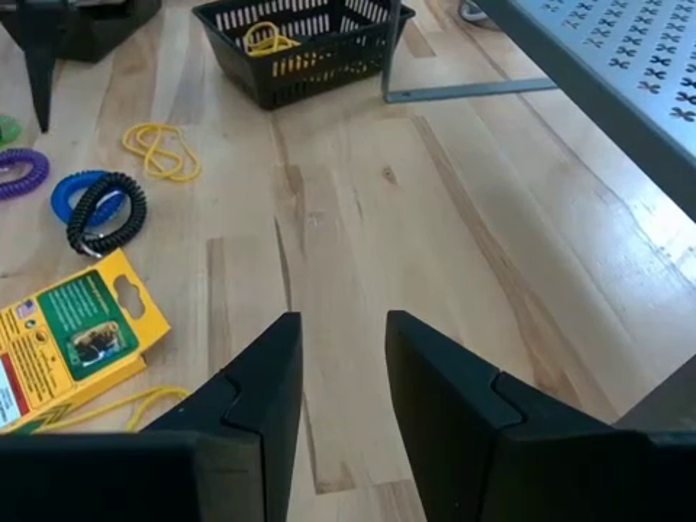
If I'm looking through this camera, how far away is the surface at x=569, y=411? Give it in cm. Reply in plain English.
Looking through the camera, the surface at x=569, y=411 is about 6.6 cm away.
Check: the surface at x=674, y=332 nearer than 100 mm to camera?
no
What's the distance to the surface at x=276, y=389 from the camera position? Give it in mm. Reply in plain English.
The camera sees the surface at x=276, y=389 at a depth of 68 mm.
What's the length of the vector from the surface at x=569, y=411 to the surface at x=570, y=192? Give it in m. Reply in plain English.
distance from the surface at x=569, y=411 to the surface at x=570, y=192 is roughly 0.300 m
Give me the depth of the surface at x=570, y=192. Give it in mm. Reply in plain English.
The surface at x=570, y=192 sits 333 mm from the camera.
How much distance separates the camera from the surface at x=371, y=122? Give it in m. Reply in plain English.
In this image, the depth of the surface at x=371, y=122 is roughly 0.376 m.
